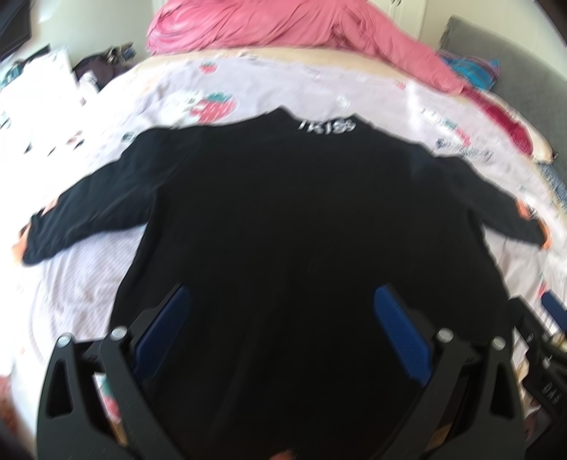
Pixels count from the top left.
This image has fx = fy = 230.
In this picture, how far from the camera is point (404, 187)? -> 0.255 metres
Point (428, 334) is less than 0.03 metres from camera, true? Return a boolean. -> false
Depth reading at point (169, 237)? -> 0.191 metres
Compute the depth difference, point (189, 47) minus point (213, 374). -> 0.640 metres
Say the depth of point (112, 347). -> 0.054 metres
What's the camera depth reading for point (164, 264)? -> 0.176 metres
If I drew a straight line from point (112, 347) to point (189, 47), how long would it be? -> 1.262 metres
